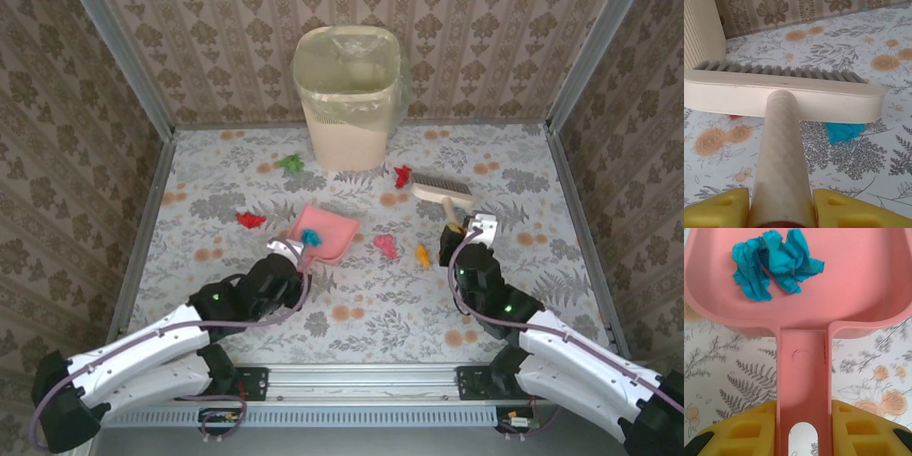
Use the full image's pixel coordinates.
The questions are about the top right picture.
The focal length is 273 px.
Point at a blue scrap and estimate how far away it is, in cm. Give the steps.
Pixel: (844, 132)
Endpoints: (827, 133), (860, 133)
Span in the image = 860 - 827 = 33 px
Physical span ~ 3.8 cm
Distance = focal length * physical span / span in the image = 273 * 3.8 / 33 = 31.4 cm
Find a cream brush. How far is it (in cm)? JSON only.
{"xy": [781, 93], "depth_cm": 18.1}
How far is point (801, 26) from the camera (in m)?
0.544
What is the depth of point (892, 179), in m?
0.281
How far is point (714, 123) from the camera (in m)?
0.395
